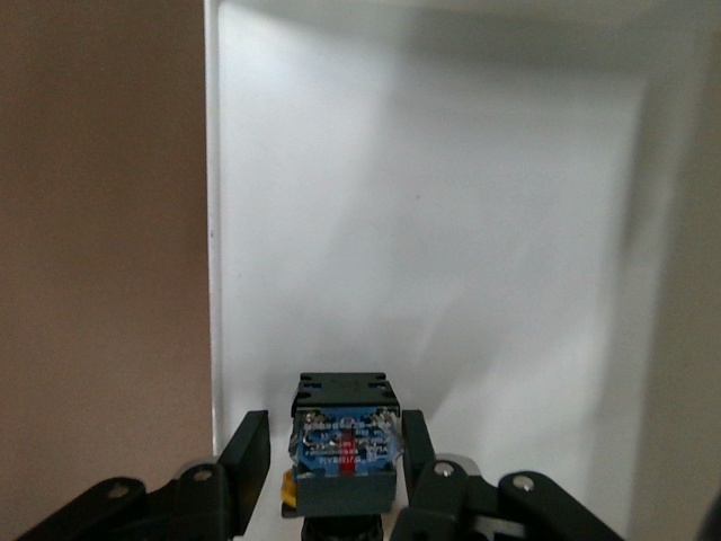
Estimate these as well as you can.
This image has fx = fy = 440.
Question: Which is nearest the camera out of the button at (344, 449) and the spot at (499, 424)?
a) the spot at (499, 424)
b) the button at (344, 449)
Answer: b)

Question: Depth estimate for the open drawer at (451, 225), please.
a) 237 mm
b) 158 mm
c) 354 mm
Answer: b)

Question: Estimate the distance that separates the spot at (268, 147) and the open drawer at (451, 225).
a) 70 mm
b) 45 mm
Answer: a)

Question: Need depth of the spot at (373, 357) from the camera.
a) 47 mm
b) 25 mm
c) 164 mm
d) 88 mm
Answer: c)

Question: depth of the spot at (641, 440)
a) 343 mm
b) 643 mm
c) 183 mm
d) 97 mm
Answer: c)

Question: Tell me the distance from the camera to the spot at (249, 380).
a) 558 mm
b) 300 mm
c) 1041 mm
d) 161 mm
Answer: d)

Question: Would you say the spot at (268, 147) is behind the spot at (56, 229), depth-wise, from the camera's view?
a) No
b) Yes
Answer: a)

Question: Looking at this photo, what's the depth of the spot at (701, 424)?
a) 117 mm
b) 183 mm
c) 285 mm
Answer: b)

